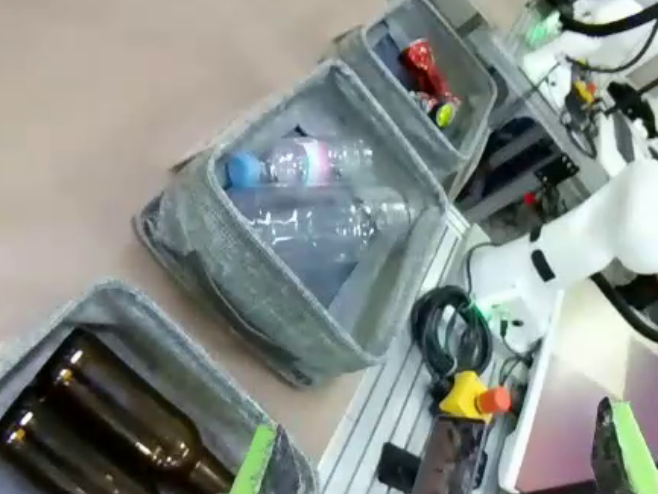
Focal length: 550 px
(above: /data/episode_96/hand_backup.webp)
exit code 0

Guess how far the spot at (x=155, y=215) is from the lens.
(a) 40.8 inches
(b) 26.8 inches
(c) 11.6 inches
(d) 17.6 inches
d
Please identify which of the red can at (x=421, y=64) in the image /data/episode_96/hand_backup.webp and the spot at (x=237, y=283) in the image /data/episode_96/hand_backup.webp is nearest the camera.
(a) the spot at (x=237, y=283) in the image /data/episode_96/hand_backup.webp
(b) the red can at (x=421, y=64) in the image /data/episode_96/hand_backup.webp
a
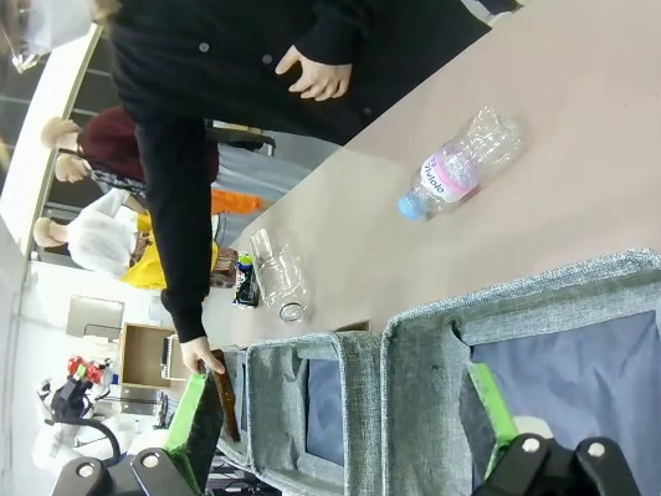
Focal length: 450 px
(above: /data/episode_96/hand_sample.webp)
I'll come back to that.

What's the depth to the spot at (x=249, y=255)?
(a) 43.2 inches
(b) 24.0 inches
a
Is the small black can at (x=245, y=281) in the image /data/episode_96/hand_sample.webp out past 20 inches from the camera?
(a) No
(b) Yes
b
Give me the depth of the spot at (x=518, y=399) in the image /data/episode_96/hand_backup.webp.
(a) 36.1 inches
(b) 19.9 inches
a
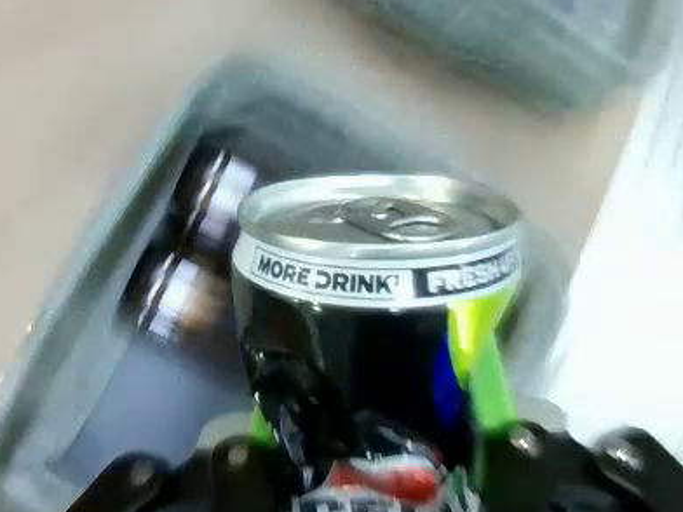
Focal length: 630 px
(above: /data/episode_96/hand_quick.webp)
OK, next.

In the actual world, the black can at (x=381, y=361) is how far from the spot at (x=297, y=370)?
0.6 inches
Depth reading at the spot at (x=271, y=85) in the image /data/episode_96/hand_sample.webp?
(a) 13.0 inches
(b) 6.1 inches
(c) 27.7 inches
c
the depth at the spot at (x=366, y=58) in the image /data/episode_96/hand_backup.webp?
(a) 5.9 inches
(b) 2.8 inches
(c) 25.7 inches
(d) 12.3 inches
c
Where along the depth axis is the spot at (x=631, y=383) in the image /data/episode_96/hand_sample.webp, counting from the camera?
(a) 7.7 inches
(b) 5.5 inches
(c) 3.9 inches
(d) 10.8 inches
d
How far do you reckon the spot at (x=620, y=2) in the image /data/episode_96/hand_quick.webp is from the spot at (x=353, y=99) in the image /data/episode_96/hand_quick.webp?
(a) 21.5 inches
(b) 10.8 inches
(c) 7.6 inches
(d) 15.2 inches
c
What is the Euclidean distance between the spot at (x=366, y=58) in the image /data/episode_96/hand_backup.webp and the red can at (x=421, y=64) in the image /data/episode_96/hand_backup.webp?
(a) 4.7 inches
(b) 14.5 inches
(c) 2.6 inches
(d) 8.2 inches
d
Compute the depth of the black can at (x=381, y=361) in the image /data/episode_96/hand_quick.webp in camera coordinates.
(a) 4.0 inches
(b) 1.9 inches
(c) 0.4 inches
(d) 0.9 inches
a
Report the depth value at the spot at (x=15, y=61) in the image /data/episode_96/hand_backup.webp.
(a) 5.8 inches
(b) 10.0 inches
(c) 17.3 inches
c
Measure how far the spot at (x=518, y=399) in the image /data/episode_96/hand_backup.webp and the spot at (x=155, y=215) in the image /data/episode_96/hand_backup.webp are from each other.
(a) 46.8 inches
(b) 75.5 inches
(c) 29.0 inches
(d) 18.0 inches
c
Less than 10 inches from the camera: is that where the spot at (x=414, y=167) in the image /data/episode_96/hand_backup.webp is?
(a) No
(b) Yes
a
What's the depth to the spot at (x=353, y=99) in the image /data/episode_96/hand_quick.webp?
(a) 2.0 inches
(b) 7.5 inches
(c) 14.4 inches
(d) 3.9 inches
c
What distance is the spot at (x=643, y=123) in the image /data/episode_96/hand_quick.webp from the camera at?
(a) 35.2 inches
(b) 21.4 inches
b
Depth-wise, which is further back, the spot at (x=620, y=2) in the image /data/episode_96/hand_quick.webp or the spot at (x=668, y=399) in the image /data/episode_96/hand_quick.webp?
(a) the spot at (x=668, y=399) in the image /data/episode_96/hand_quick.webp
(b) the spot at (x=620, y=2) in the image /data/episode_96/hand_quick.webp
a
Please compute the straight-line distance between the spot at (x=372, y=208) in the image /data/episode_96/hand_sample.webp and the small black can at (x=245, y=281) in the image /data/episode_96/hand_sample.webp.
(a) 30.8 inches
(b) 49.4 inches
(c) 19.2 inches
c
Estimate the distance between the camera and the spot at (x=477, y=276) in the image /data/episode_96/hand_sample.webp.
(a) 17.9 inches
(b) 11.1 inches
a
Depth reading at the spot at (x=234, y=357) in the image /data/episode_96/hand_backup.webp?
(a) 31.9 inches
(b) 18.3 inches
b
